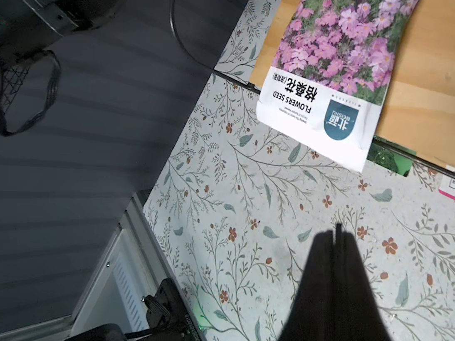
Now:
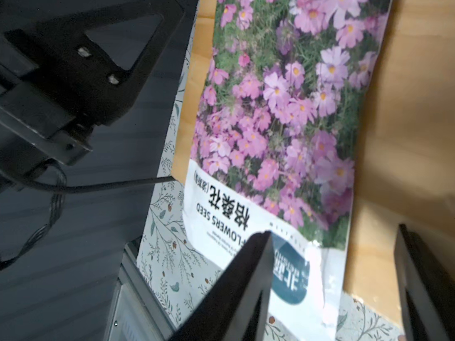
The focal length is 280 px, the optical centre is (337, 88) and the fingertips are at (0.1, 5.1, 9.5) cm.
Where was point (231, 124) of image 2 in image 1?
[310, 41]
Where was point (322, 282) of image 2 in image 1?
[364, 123]
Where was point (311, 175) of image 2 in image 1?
[367, 63]
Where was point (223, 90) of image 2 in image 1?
[307, 20]
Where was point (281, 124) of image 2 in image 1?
[349, 38]
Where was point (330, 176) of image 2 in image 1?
[380, 60]
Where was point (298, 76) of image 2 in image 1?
[366, 10]
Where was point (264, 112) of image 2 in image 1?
[337, 32]
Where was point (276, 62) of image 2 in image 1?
[351, 3]
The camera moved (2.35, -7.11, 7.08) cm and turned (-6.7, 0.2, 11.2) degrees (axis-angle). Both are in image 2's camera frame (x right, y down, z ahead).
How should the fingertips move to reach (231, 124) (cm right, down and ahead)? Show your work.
Match in image 1: (310, 41)
Lens distortion: small
Without the rotation = (310, 41) rotated by (6.7, -0.2, -11.2) degrees = (296, 13)
Parallax in y = 13 − 124 = -111 px
Pixels from centre = 13 − 88 = -75 px
Depth = (focal length × move down − pixels from centre × move ahead) / parallax = (280 × (-7.11) − (-75) × 7.08) / (-111) = (-1990.8 − (-531)) / (-111) = -1459.8 / (-111) = 13.2 cm
Right of the camera = (x − centre x) × depth / focal length = (231 − 337) × 13.2 / 280 = -5.0 cm
Down from the camera = (y − centre y) × depth / focal length = (124 − 88) × 13.2 / 280 = 1.7 cm
Offset = (right, down, depth) − fingertips = (-5.0, 1.7, 13.2) − (0.1, 5.1, 9.5) = (-5.1, -3.4, 3.7) cm
Between the fingers? no
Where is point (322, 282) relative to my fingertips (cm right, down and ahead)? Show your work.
Match in image 1: (364, 123)
Lens distortion: small
Without the rotation = (364, 123) rotated by (6.7, -0.2, -11.2) degrees = (366, 85)
Parallax in y = 85 − 282 = -197 px
Pixels from centre = 85 − 88 = -3 px
Depth = (focal length × move down − pixels from centre × move ahead) / parallax = (280 × (-7.11) − (-3) × 7.08) / (-197) = (-1990.8 − (-21.24)) / (-197) = -1969.56 / (-197) = 10.0 cm
Right of the camera ≈ -0.5 cm
Down from the camera ≈ 6.5 cm
Offset = (right, down, depth) − fingertips = (-0.5, 6.5, 10.0) − (0.1, 5.1, 9.5) = (-0.6, 1.4, 0.5) cm
Between the fingers? maybe
